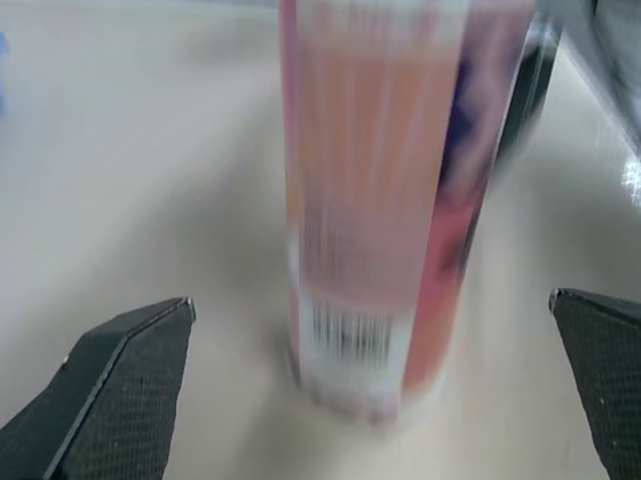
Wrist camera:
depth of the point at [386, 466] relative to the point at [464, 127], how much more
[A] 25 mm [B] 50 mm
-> B
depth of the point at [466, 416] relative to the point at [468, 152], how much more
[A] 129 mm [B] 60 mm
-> B
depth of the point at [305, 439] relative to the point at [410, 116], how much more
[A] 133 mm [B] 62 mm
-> B
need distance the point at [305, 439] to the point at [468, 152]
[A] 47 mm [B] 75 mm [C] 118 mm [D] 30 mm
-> C
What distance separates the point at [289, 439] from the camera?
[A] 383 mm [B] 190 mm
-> B
